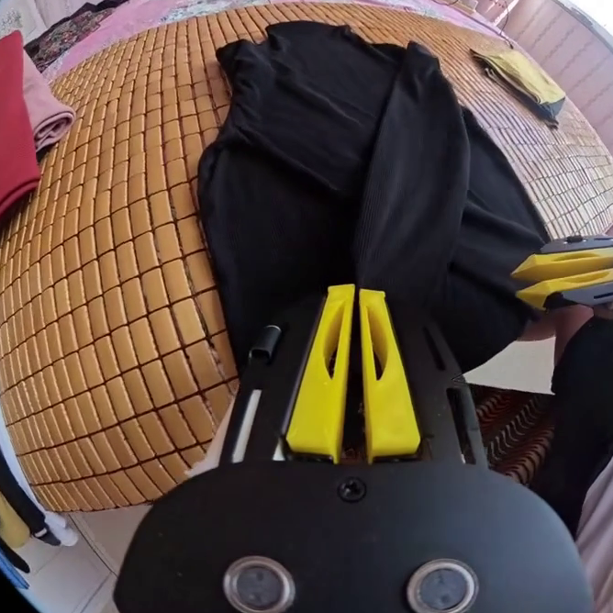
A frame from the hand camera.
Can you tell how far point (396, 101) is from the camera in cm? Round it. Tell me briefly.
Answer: 26 cm, roughly.
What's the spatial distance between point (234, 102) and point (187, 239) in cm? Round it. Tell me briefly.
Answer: Somewhere around 17 cm.
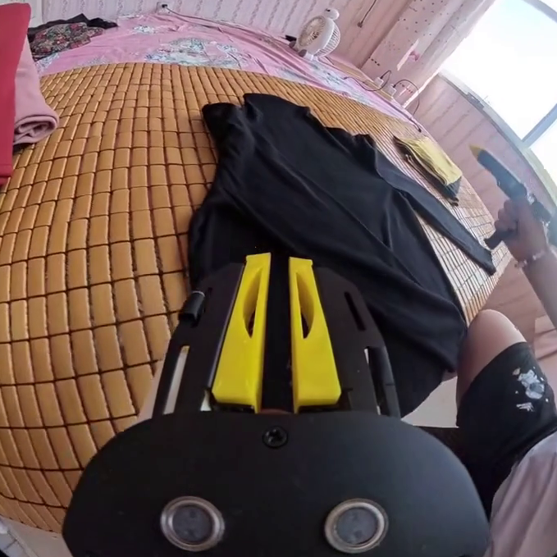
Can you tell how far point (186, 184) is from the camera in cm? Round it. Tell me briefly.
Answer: 25 cm, roughly.
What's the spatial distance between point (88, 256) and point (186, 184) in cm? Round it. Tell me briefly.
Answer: Somewhere around 14 cm.
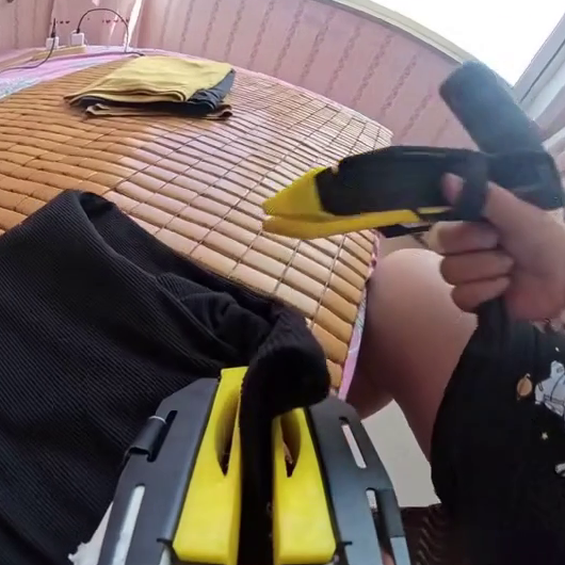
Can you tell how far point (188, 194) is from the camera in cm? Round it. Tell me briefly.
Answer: 29 cm, roughly.
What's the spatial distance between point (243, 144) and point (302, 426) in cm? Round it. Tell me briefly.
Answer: Somewhere around 40 cm.
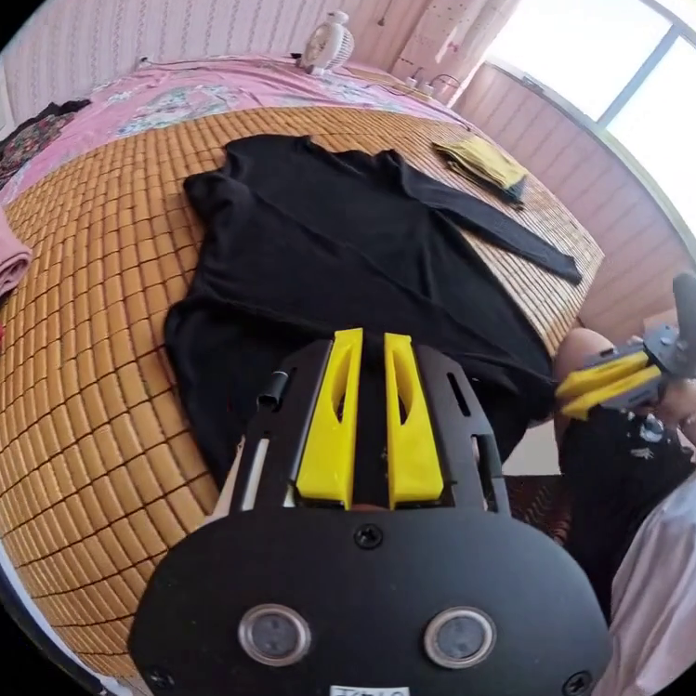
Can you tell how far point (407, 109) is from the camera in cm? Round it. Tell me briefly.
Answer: 65 cm, roughly.
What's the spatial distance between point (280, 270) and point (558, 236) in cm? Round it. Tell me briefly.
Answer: Somewhere around 72 cm.
